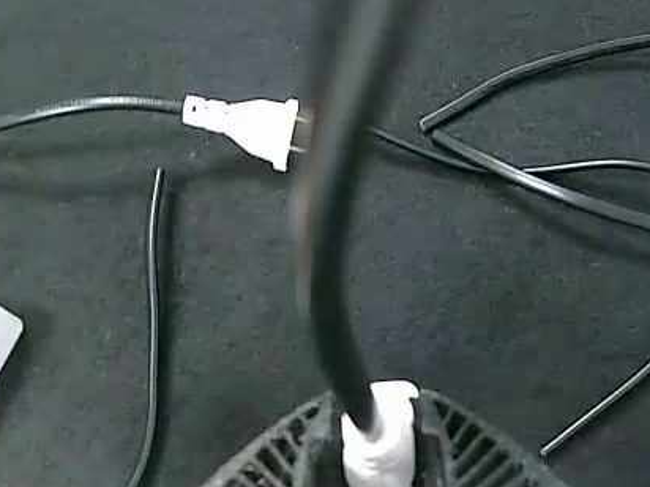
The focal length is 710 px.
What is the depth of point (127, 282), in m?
0.251
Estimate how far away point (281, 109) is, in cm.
25.3
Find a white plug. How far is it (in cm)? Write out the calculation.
Position in the image: (377, 483)
Edge pixels: (343, 455), (415, 451)
Apparent size = √((415 - 343)² + (455 - 451)²) = 72 px
Physical size ≈ 1.3 cm
Depth = focal length · physical size / apparent size = 710 · 1.3 / 72 = 12.8 cm
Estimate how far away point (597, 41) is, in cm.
26.9
